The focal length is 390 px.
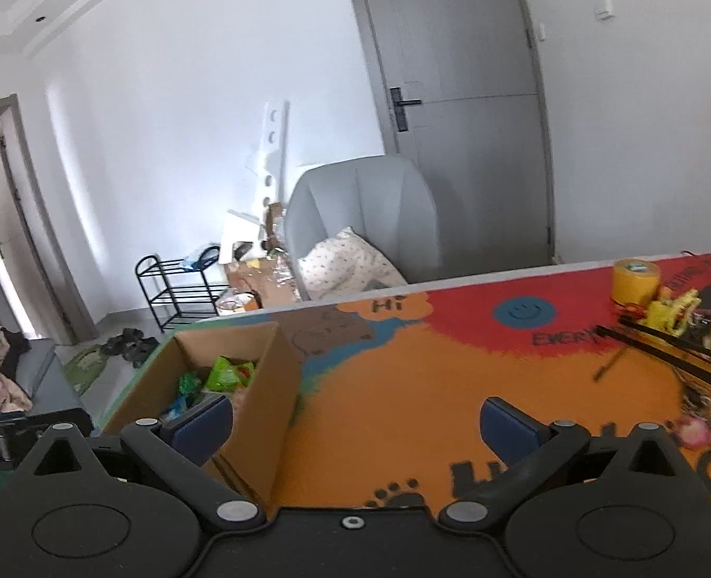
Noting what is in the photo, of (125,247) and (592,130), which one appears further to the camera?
(125,247)

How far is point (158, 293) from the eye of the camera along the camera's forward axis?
2562 millimetres

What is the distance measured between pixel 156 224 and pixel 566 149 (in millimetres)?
2431

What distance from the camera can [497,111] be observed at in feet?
5.88

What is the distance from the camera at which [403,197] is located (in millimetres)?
1157

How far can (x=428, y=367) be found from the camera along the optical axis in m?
0.48

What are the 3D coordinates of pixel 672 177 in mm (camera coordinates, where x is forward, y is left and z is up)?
(787, -875, 321)

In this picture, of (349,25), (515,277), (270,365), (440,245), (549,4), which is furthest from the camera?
(349,25)

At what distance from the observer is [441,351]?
51.0cm

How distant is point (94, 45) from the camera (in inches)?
70.79

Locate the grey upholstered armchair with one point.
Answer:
(363, 205)

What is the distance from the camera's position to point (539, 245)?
6.795 ft

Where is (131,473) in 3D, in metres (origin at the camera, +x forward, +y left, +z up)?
(0.074, 0.053, -0.043)

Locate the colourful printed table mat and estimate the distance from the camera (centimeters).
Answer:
[421, 405], 42.6 centimeters

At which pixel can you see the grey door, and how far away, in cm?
(468,64), 170.6 cm

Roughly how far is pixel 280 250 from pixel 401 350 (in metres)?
1.58

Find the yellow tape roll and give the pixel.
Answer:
[636, 280]

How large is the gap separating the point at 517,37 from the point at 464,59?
0.32m

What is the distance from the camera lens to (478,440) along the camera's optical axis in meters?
0.36

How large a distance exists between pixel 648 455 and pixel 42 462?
137 millimetres

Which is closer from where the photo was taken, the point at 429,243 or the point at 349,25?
the point at 429,243
